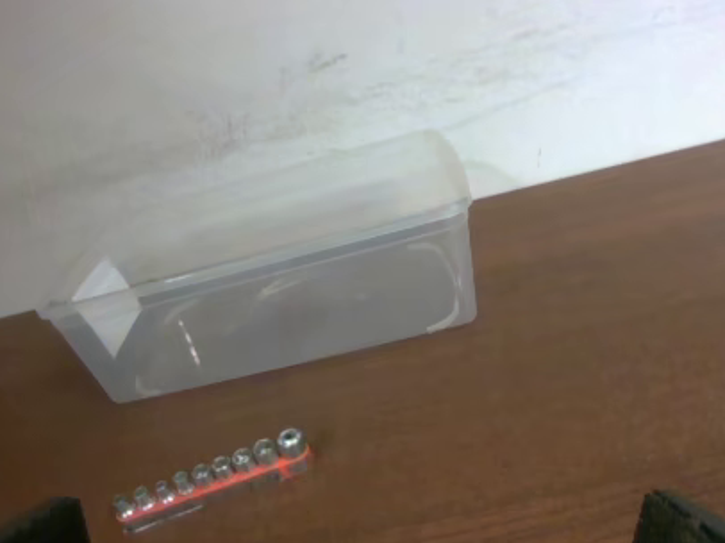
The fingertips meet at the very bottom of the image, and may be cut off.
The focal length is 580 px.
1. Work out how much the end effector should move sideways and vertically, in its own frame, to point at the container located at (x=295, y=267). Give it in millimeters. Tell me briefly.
It's 47 mm to the left and 68 mm down.
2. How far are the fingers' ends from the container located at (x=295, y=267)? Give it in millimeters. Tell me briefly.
The container sits 306 mm from the gripper's fingertips.
